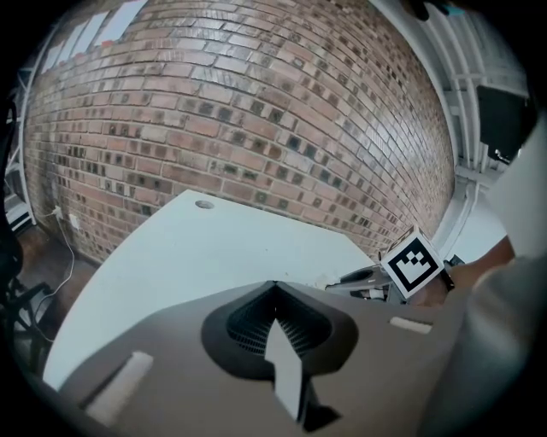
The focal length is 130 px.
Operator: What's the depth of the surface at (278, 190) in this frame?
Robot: 508 mm.
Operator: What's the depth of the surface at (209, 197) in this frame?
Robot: 428 mm.
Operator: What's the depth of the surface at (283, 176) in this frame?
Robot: 484 mm.
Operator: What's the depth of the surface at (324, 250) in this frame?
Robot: 405 mm.
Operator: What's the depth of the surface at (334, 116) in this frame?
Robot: 406 mm.
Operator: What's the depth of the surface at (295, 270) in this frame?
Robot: 266 mm.
